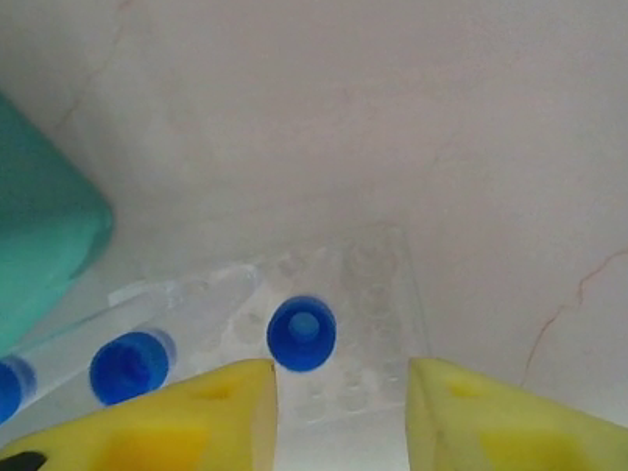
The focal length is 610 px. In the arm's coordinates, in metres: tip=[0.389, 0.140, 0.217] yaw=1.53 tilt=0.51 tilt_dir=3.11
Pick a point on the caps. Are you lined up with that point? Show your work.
Caps: pixel (131, 367)
Going straight down, the gripper lands at: (342, 331)
Error right in the image ~ -0.047 m
Error up in the image ~ -0.008 m
Image right, in the arm's axes = (cos(yaw), sin(yaw)) = (cos(1.53), sin(1.53)) = (0.041, 0.999)
Image up, in the arm's axes = (-sin(yaw), cos(yaw)) = (-0.999, 0.041)
Move = error right * image right + error up * image up = -0.047 * (0.041, 0.999) + (-0.008) * (-0.999, 0.041) = (0.006, -0.047) m
Target = tip + move = (0.389, 0.140) + (0.006, -0.047) = (0.395, 0.093) m
Distance to move = sqrt(0.006**2 + (-0.047)**2) = 0.047 m
Lined up (within 0.02 m)? 0.047 >= 0.02, so no
